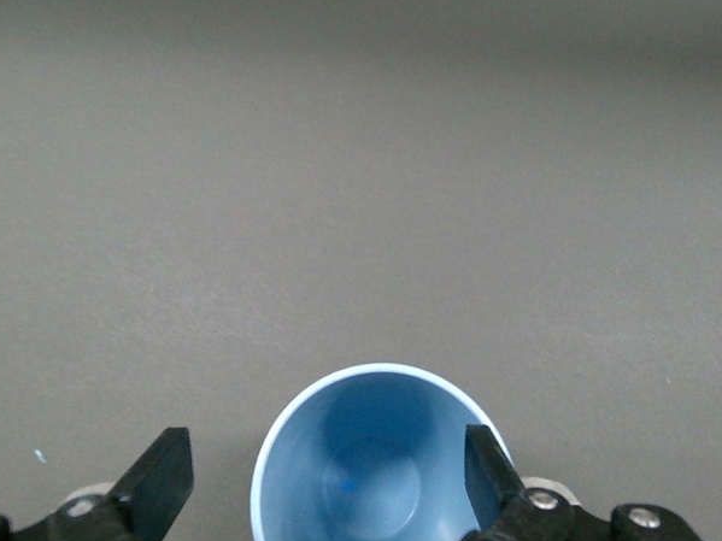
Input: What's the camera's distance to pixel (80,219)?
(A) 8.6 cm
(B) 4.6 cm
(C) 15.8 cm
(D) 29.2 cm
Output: D
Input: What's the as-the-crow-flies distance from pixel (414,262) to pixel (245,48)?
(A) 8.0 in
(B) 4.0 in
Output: A
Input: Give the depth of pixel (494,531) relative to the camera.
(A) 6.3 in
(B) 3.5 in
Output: B
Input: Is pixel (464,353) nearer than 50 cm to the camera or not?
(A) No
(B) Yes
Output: B
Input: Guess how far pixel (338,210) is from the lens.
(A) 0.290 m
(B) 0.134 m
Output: A
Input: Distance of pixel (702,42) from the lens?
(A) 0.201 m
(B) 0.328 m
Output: B
